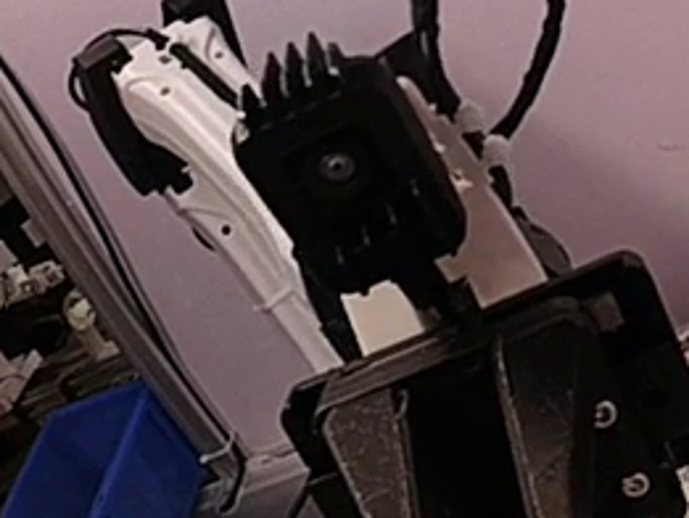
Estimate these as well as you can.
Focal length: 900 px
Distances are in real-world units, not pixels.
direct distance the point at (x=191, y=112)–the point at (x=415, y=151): 28.6 cm.
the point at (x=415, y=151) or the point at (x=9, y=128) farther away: The point at (x=9, y=128).
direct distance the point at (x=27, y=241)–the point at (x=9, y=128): 18.3 cm.
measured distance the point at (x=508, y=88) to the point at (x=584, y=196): 12.0 cm.
